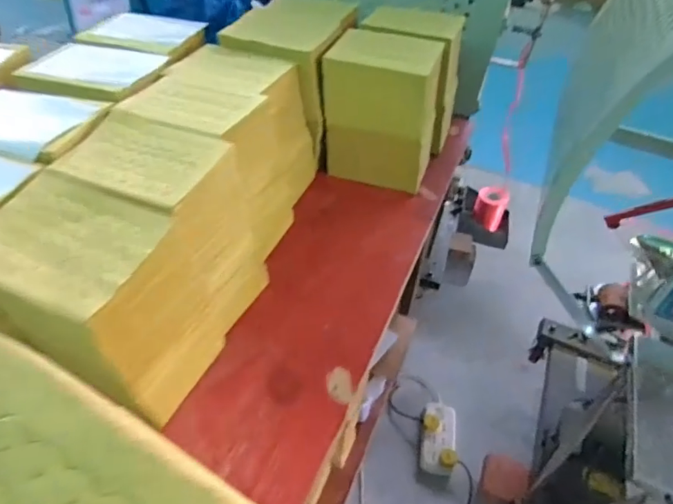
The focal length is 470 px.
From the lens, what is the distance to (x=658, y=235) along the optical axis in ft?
3.321

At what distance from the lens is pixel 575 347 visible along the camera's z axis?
4.527ft

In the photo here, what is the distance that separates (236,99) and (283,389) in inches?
14.44

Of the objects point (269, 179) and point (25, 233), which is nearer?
point (25, 233)

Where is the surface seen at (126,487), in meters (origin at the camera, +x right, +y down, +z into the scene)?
(-0.074, 0.082, 0.163)

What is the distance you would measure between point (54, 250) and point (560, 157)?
2.209ft

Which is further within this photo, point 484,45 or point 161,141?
point 484,45

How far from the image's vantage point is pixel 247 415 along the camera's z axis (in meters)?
0.511

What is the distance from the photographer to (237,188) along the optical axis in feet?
1.815

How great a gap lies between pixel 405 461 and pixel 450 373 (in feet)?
1.563

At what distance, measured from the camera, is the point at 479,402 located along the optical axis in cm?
151.9

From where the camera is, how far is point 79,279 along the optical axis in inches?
15.07

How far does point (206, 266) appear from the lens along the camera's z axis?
504mm

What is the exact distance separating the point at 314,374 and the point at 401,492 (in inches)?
35.50

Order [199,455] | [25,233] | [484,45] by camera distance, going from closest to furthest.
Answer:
[25,233], [199,455], [484,45]

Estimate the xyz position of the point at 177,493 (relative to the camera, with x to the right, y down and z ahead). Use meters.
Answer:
(-0.054, 0.083, 0.159)

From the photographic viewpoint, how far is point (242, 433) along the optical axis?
49.7 cm

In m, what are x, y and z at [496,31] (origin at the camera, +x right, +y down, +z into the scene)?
(0.326, -0.450, 0.950)

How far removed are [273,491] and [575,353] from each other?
3.935 ft

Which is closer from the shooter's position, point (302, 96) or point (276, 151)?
point (276, 151)

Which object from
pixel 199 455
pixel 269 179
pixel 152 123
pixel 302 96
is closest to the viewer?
pixel 199 455

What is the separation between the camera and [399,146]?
74.9 cm

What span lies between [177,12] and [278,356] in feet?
3.410
